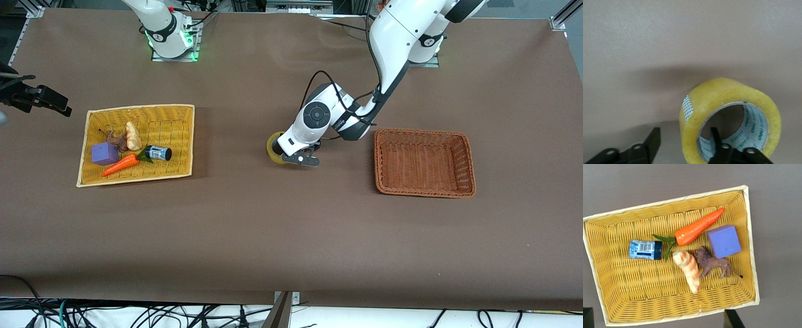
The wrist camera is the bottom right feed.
Left or right: where is the yellow basket located at (x=606, y=296) relative to the jaws?
Left
Measured only along the gripper's pointing direction, how far away from the fingertips is the yellow basket located at (x=606, y=296)?
~15.0 in
